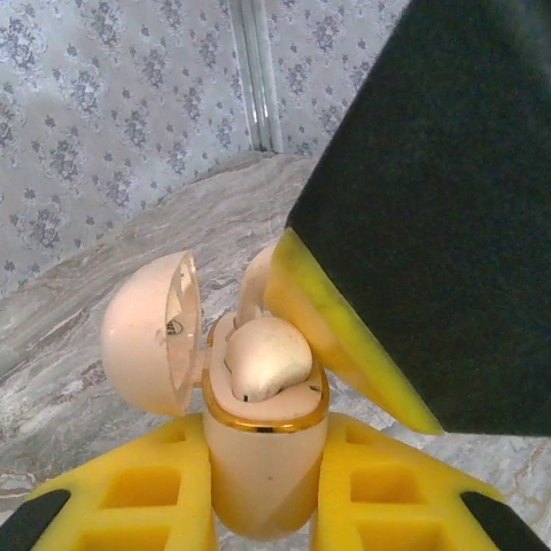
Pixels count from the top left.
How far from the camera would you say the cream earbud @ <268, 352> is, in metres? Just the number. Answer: 0.070
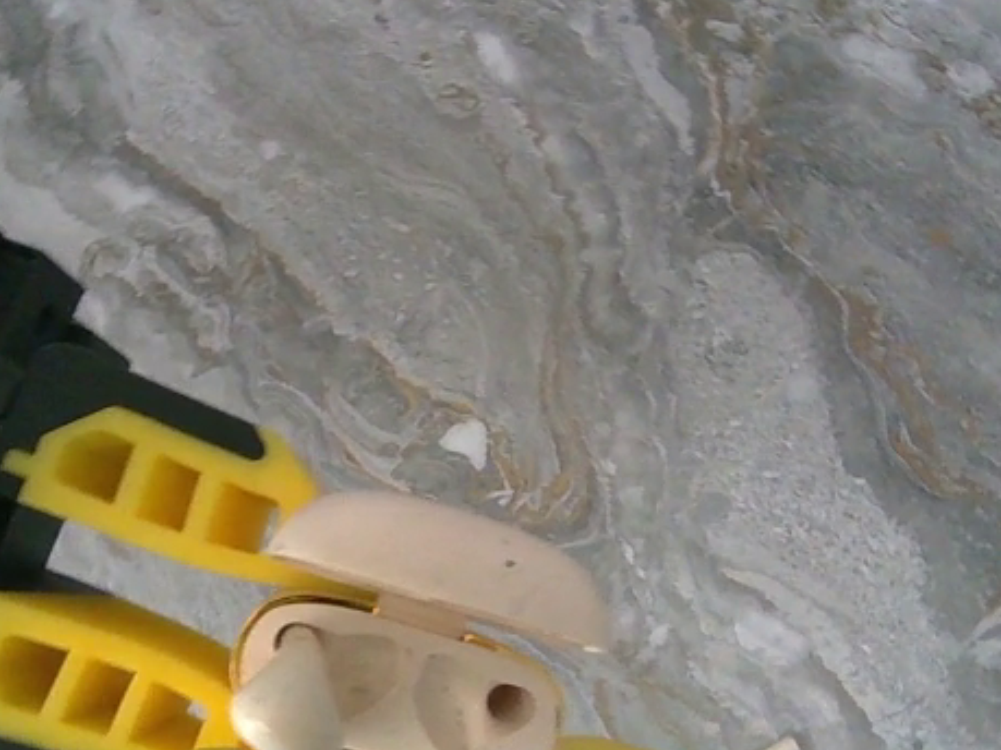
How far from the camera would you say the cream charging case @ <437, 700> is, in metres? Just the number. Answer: 0.135
